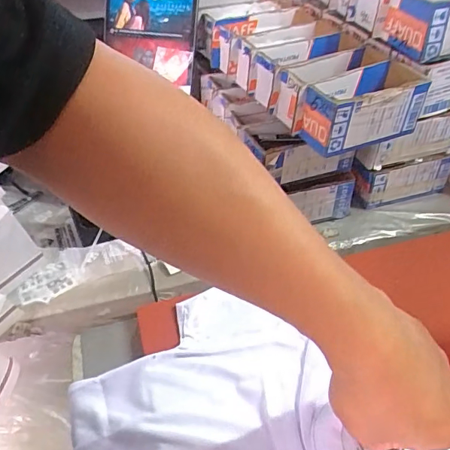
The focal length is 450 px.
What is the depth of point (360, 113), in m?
0.556
